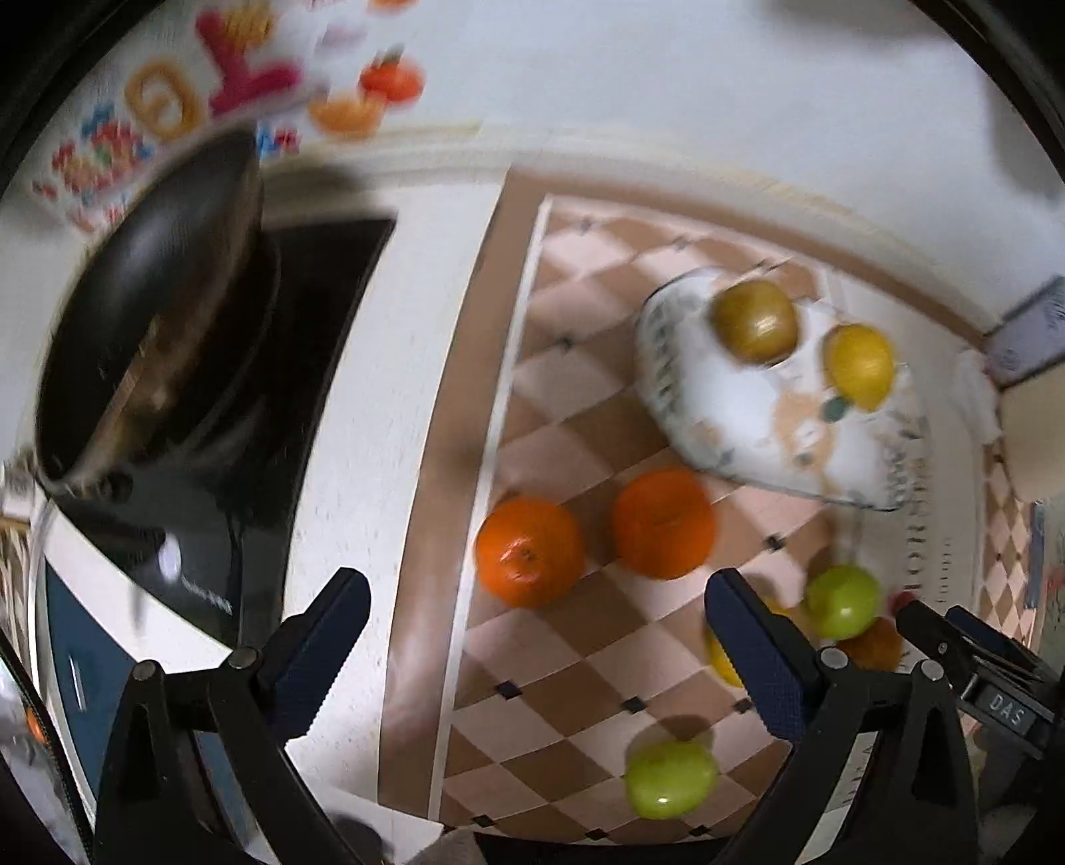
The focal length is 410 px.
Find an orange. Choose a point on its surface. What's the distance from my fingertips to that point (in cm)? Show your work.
Where the fingertips would meet: pixel (535, 557), depth ≈ 13.1 cm
Orange: pixel (530, 547), depth ≈ 21.6 cm
Ahead = object depth − fingertip depth = 21.6 − 13.1 = 8.5 cm
Right of the fingertips ≈ -0.3 cm
Down from the fingertips ≈ 1.7 cm
Straight-line distance = √(ahead² + right² + down²) = √(8.5² + (-0.3)² + 1.7²) = 8.7 cm
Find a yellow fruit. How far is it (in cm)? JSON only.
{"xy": [752, 317], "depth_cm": 22.7}
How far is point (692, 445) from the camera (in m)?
0.259
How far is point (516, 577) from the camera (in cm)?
21.3
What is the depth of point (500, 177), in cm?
32.8
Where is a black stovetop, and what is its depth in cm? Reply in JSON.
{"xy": [201, 539], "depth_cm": 25.9}
